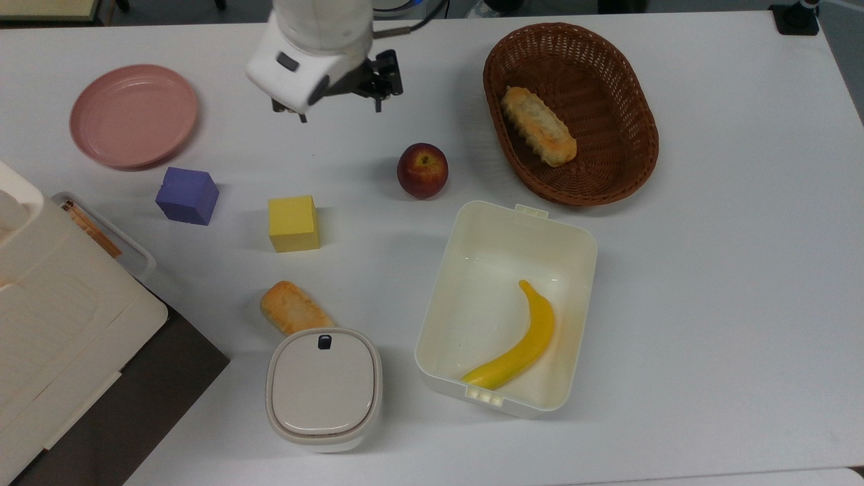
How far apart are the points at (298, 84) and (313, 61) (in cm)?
2.5
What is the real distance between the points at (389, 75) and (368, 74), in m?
0.023
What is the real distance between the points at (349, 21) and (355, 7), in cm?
2.1
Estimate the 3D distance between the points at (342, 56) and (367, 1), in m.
0.052
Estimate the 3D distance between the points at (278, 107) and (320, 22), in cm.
21.6
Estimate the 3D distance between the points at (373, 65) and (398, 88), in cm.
4.9
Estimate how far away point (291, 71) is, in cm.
54.5
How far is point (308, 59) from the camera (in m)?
0.542
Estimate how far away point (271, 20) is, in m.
0.546
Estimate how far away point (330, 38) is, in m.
0.521
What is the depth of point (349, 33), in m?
0.527
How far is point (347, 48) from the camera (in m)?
0.544
